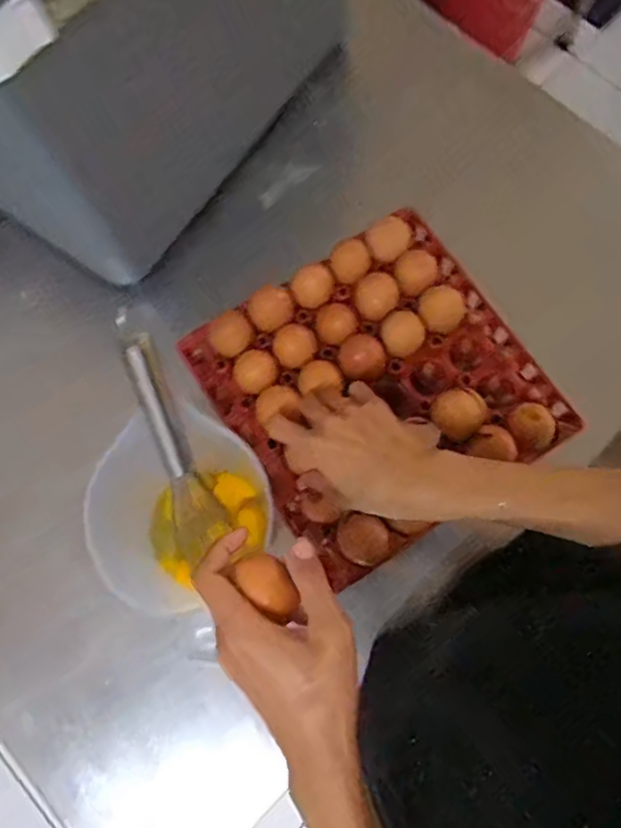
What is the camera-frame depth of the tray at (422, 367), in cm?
57.7
